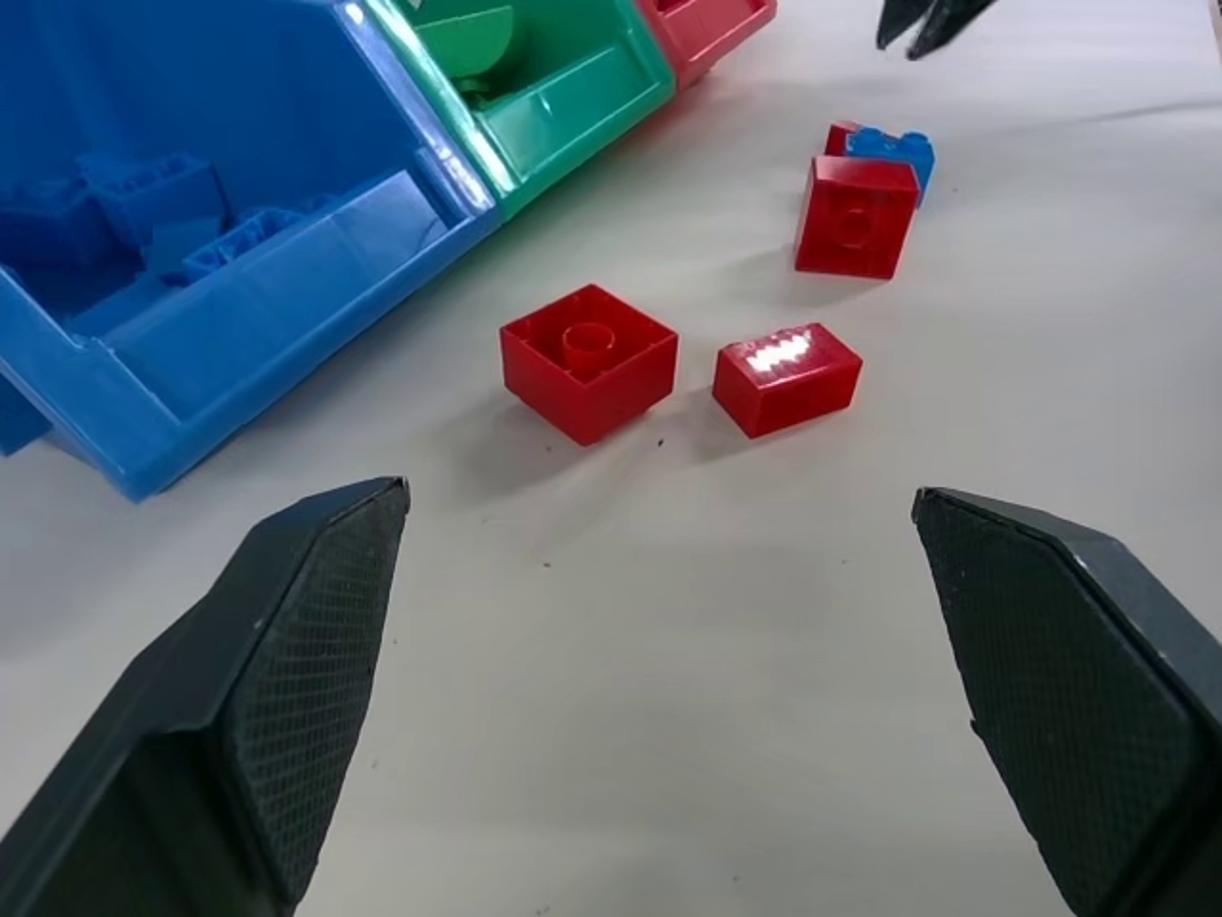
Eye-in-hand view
Question: Viewed from the camera, which direction does the small red studded plastic brick near column 587, row 358 move if it trades places with the blue brick near column 867, row 144: right or left?
Answer: Right

Question: To line the blue brick near column 867, row 144 up vertically with the small red studded plastic brick near column 587, row 358 in the picture, must the blue brick near column 867, row 144 slide to the left?
Answer: Yes

Question: Does the blue brick near column 867, row 144 fail to be farther from the lens than the small red studded plastic brick near column 587, row 358?
Answer: No

Question: Moving straight from the camera at a steady speed, which of the blue brick near column 867, row 144 or the small red studded plastic brick near column 587, row 358 would be reached sooner?
Answer: The small red studded plastic brick

